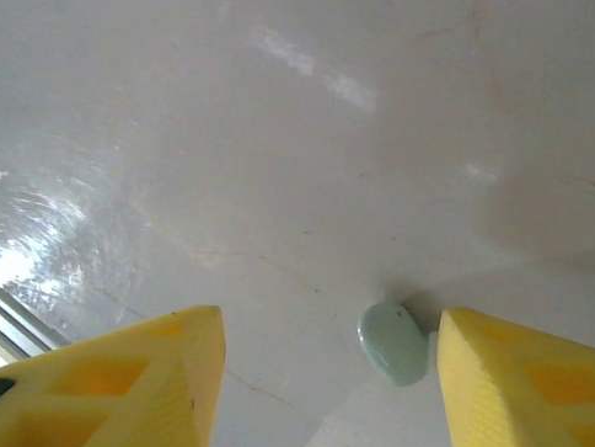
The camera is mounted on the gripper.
For pointing straight at the pale teal earbud at x=395, y=344, is the needed shift up or down in the camera frame?
1) down
2) up
1

How much left-right adjustment before the fingers are lined up with the pale teal earbud at x=395, y=344? (Unit: cm)
Right: 1.6 centimeters.

What is the projected distance from the fingertips to the pale teal earbud at x=395, y=344 along the approach direction? (Unit: cm)
1.6 centimeters.

